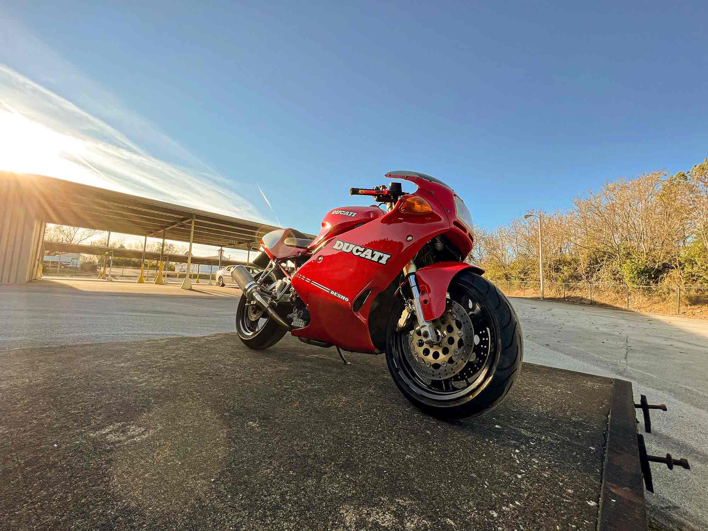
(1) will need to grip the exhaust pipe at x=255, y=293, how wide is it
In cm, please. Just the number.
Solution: 10.0
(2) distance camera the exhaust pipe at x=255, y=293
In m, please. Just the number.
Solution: 2.333
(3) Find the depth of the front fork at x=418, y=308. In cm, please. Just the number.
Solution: 155.3
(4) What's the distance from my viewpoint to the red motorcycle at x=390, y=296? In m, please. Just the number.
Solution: 1.817
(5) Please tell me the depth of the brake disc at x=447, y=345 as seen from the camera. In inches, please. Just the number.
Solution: 58.7
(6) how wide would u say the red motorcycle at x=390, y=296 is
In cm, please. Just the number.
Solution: 86.3
